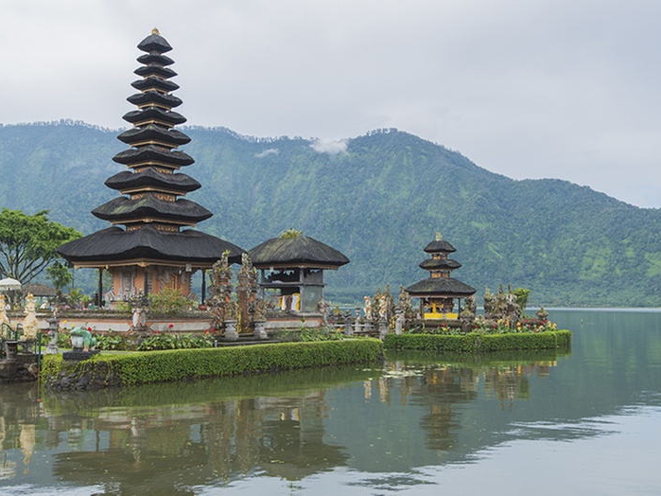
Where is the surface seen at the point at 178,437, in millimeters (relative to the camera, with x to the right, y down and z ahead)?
(-3245, 4041, 15949)

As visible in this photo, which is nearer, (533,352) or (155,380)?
(155,380)

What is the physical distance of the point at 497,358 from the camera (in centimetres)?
4022

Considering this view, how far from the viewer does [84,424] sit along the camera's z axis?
17.5m

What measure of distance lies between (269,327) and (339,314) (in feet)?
39.4

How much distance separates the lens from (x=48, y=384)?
23935 mm

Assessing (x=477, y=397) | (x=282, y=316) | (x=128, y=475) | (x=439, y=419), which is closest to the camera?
(x=128, y=475)

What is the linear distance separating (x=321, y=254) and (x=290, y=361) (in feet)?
40.4

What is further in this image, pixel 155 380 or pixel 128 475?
pixel 155 380

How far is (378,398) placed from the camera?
23142mm

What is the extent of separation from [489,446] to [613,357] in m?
27.8

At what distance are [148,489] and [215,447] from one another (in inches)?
132

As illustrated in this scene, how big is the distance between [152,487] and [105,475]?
4.06 ft

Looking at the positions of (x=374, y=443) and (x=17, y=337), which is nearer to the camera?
(x=374, y=443)

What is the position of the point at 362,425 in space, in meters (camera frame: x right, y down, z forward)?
(0.77, 4.24, 18.01)

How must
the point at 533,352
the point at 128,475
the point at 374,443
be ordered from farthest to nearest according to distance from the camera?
the point at 533,352, the point at 374,443, the point at 128,475

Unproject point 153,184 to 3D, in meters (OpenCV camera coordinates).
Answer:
(-9.00, -3.25, 38.05)

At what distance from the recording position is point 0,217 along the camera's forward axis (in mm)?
57640

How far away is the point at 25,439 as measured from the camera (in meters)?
15.6

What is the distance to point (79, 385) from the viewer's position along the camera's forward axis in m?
23.5

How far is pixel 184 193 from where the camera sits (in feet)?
135

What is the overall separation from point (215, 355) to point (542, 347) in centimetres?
2607

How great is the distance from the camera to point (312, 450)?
597 inches
